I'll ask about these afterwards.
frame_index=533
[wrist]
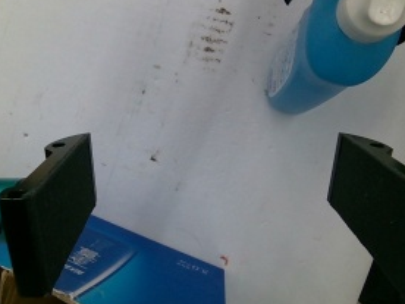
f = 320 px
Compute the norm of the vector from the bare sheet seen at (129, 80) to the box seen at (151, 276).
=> Around 0.209m.
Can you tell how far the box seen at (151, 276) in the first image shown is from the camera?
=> 0.265m from the camera.
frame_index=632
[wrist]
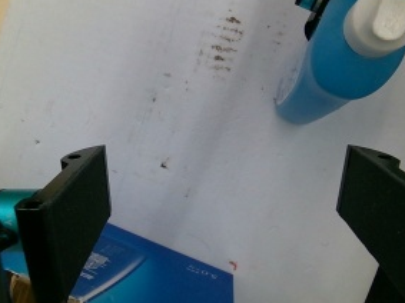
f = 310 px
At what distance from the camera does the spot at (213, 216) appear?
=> It's about 0.345m away.
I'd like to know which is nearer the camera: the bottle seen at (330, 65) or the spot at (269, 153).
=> Closer: the bottle seen at (330, 65)
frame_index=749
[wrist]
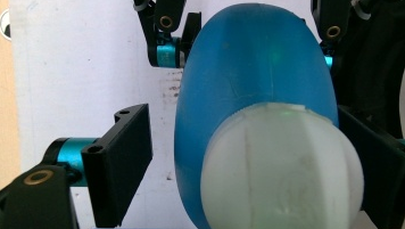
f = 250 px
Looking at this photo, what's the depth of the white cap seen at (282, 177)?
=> Estimated at 0.047m.
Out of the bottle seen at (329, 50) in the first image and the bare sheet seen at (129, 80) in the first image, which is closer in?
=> It looks like the bottle is nearer.
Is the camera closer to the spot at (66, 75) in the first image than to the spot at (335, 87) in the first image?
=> No
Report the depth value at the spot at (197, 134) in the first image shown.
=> About 0.351m from the camera.
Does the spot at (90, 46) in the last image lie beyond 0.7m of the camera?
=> No
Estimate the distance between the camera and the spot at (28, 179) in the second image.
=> The camera is 0.361m from the spot at (28, 179) in the second image.
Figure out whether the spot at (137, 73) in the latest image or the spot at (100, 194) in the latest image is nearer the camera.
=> Should be the spot at (100, 194) in the latest image.
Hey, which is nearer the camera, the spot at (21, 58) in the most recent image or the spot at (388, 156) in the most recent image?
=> Pretty sure it's the spot at (388, 156) in the most recent image.
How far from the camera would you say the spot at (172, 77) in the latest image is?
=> It's 0.394m away.
